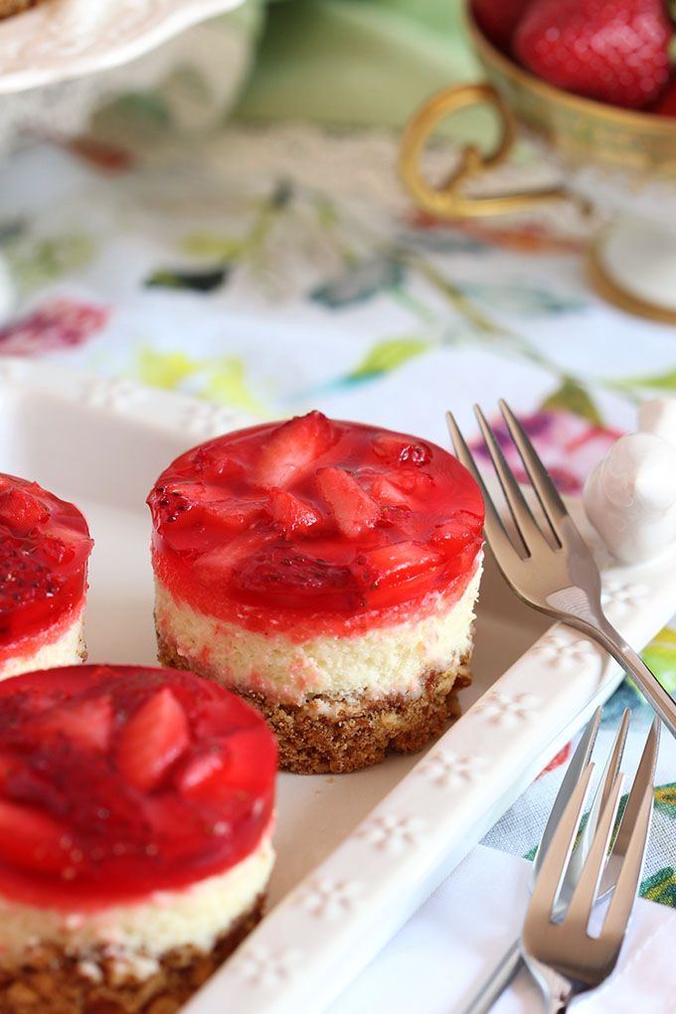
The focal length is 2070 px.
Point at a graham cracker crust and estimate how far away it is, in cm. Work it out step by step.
Pixel: (352, 721)
Edge pixels: (160, 663), (458, 715)
Span in pixels = sqrt((458 - 160)^2 + (715 - 663)^2) = 303 px
Physical span ≈ 4.8 cm
Depth = focal length * physical span / span in pixels = 2070 * 4.8 / 303 = 32.8 cm
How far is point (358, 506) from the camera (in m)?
0.321
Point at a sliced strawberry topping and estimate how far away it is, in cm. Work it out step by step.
Pixel: (312, 524)
Edge pixels: (154, 534), (482, 512)
Span in pixels = sqrt((482 - 154)^2 + (534 - 512)^2) = 329 px
Physical span ≈ 5.1 cm
Depth = focal length * physical span / span in pixels = 2070 * 5.1 / 329 = 32.1 cm
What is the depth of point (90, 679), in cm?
28.8
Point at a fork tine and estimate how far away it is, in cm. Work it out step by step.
Pixel: (630, 872)
Edge pixels: (612, 965), (651, 778)
Span in pixels = sqrt((651 - 612)^2 + (965 - 778)^2) = 191 px
Physical span ≈ 2.7 cm
Depth = focal length * physical span / span in pixels = 2070 * 2.7 / 191 = 29.3 cm
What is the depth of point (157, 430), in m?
0.385
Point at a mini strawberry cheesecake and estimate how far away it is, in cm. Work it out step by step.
Pixel: (321, 582)
Edge pixels: (218, 439), (433, 734)
Span in pixels = sqrt((433 - 218)^2 + (734 - 439)^2) = 365 px
Physical span ≈ 5.7 cm
Depth = focal length * physical span / span in pixels = 2070 * 5.7 / 365 = 32.3 cm
